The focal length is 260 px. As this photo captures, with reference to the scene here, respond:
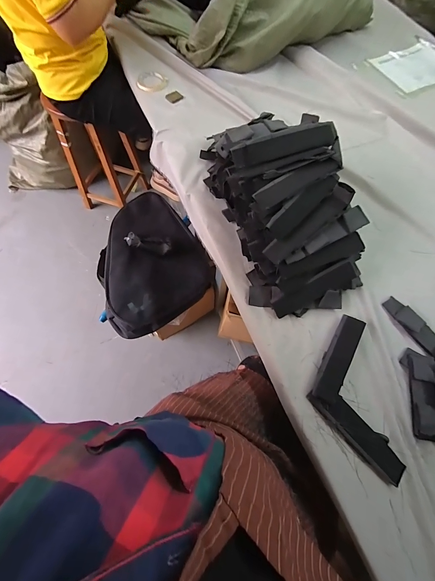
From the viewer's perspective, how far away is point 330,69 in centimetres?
94.4

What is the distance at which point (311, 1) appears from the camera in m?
0.786

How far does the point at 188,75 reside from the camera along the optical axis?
85.3 centimetres

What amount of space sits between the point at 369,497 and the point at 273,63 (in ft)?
4.158

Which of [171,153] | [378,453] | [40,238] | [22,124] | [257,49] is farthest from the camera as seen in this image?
[40,238]

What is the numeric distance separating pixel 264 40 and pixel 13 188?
156.4 cm

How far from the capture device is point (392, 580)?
42.3 cm

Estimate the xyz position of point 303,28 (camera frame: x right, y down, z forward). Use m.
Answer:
(0.276, -0.845, 0.851)

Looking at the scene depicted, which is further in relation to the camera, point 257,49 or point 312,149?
point 257,49

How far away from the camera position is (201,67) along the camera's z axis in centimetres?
86.9

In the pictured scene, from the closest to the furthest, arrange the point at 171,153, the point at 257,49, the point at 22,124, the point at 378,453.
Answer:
the point at 378,453
the point at 171,153
the point at 257,49
the point at 22,124

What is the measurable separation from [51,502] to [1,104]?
1.635 metres

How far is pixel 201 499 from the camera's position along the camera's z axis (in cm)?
20.6

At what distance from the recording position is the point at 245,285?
596mm

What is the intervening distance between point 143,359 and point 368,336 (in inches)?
40.54

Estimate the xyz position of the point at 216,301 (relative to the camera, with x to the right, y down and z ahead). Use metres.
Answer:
(-0.003, 0.049, 1.168)

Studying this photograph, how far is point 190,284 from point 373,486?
705 mm

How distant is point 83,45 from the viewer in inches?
33.39

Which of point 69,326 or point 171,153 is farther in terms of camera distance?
point 69,326

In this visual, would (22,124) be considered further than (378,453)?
Yes

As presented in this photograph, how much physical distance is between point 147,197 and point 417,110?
95.3cm

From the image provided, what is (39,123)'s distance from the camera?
1.241 m

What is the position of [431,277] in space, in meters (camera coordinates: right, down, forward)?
(0.516, -0.032, 0.636)
